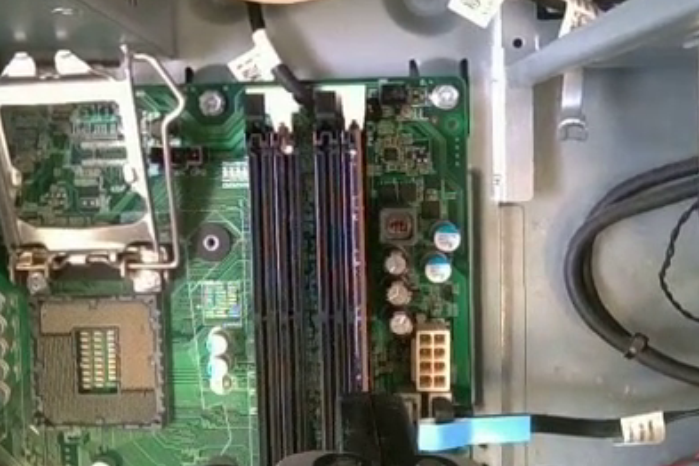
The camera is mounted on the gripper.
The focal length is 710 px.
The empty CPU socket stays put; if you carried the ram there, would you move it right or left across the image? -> Left
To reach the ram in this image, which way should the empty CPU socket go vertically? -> Up
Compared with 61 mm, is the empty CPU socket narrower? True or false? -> True
